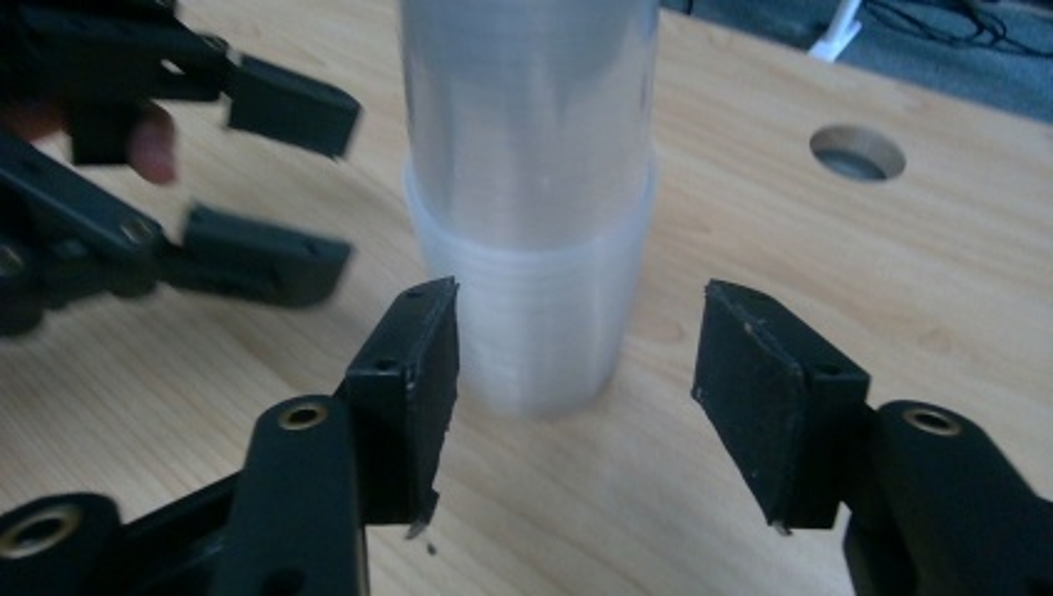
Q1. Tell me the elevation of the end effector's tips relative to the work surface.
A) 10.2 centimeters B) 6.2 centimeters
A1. A) 10.2 centimeters

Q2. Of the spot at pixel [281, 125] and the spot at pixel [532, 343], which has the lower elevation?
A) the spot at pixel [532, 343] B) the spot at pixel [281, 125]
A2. A) the spot at pixel [532, 343]

